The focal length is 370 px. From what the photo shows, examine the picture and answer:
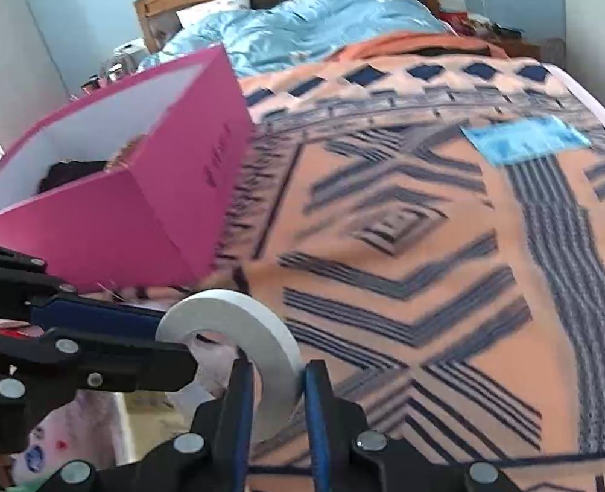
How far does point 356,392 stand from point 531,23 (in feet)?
7.881

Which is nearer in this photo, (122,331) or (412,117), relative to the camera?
(122,331)

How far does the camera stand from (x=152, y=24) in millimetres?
1938

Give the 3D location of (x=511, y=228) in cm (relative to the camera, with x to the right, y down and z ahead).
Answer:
(14.1, -1.4, 22.2)

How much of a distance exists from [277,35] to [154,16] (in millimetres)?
1265

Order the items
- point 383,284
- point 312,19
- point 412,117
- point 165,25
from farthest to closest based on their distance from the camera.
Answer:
point 165,25 > point 312,19 > point 412,117 > point 383,284

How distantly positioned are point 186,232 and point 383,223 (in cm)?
12.7

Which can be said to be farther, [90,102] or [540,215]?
[90,102]

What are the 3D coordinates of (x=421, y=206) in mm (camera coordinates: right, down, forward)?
(80, -27, 238)

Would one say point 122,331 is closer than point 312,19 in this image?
Yes

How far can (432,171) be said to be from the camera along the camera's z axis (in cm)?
28.4

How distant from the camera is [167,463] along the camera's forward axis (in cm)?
6.5

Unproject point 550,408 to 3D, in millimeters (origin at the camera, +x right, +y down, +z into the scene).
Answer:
(125, 76, 141)

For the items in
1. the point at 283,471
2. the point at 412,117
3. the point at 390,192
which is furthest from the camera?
the point at 412,117

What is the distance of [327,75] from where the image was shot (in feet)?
1.622

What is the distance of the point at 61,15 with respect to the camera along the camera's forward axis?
6.366 ft

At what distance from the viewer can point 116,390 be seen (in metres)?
0.096

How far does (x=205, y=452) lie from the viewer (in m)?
0.070

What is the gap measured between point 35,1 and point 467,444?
3363mm

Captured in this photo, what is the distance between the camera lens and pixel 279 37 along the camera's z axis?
121.7 cm

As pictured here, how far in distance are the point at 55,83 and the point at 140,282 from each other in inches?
120.04

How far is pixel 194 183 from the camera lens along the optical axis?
0.815 feet

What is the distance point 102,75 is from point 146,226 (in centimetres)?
269.5
